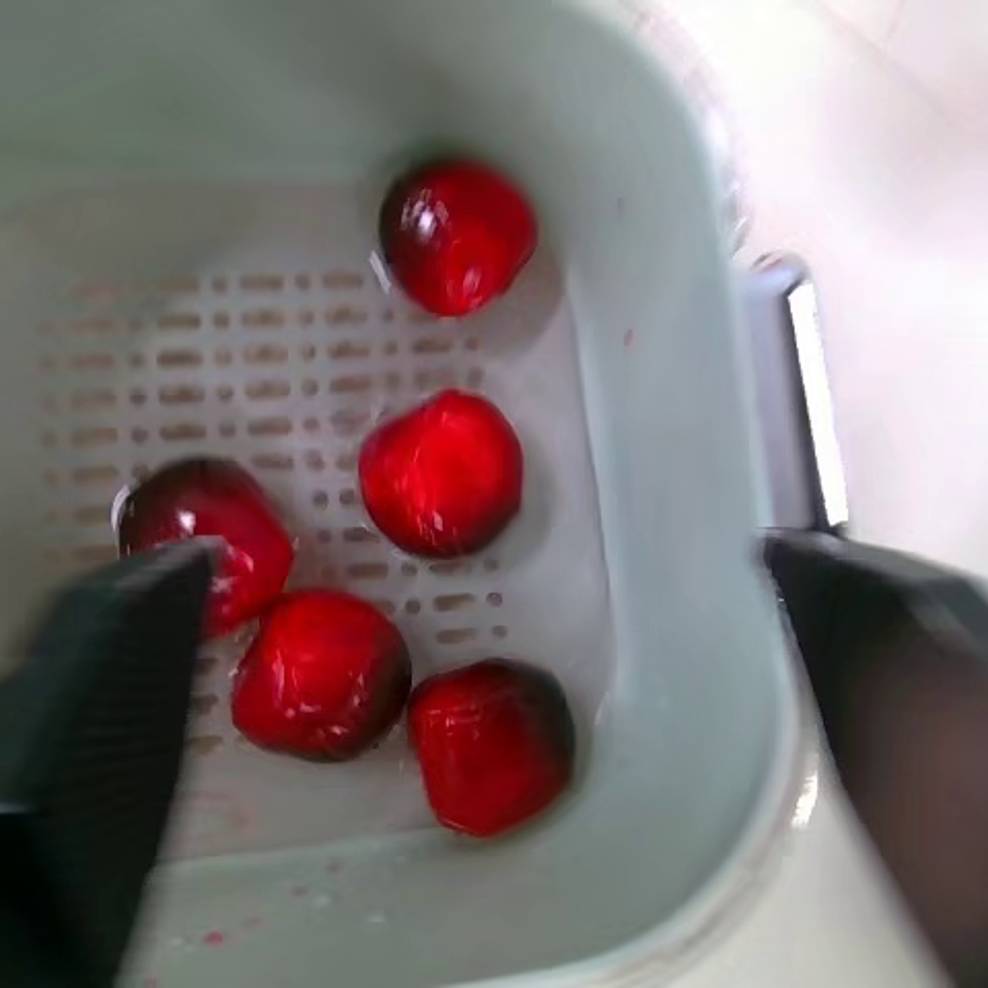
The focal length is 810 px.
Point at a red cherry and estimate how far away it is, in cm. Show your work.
Location: (457, 235)
Endpoints: (401, 180), (508, 287)
Size in the image = √((508 − 401)² + (287 − 180)²) = 151 px
Actual size ≈ 3.1 cm
Depth = focal length × actual size / size in the image = 810 × 3.1 / 151 = 16.6 cm
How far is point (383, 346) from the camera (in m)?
0.173
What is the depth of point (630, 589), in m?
0.172
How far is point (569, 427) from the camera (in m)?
0.178
